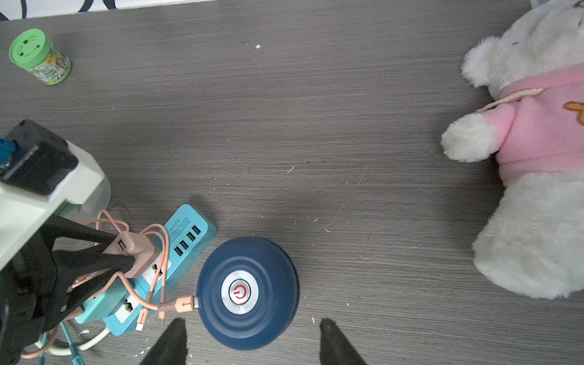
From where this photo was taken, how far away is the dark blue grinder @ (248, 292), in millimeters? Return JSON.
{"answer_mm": 173}
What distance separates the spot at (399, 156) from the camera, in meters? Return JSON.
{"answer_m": 0.328}
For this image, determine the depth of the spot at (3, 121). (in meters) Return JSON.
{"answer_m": 0.379}
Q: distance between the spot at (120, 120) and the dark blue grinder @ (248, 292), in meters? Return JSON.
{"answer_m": 0.363}
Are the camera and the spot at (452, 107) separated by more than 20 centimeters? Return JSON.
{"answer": true}
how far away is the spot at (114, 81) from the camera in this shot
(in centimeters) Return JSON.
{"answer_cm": 39.4}
